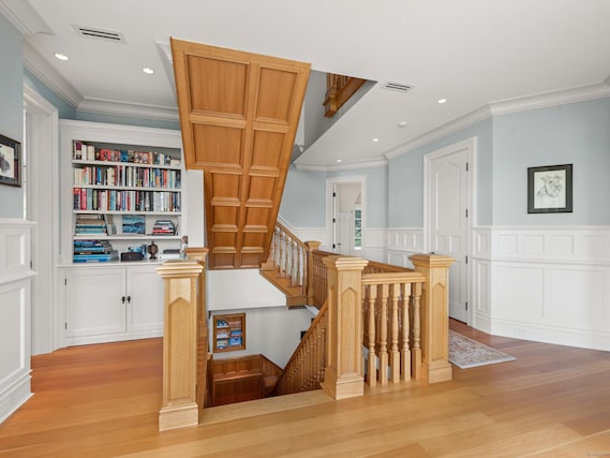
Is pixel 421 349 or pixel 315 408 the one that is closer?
pixel 315 408

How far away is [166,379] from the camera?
176cm

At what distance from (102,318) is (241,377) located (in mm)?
2463

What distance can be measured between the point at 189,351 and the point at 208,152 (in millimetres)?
1985

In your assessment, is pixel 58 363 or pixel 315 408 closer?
pixel 315 408

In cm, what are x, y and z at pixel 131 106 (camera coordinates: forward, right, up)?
(354, -207, 146)

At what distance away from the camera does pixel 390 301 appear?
2612 mm

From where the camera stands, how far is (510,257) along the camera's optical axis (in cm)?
342

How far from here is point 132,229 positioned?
3.54 meters

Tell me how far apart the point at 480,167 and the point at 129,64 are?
3.90 m

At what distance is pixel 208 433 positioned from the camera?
171cm

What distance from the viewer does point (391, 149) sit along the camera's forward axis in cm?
521

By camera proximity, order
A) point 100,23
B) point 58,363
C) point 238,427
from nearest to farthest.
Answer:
point 238,427 < point 100,23 < point 58,363

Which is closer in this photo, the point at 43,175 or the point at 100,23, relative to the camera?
the point at 100,23

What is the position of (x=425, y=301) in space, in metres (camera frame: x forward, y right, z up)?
(2.36, 0.94, -0.57)

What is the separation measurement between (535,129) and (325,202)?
376cm

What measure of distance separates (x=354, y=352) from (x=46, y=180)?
3.29 meters

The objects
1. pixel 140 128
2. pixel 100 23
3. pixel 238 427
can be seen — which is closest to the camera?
pixel 238 427

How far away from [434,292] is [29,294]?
118 inches

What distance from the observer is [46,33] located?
2228mm

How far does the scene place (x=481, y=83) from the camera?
2.91m

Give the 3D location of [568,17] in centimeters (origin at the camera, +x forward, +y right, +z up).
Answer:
(204, 177, 142)

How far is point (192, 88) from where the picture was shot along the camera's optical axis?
101 inches
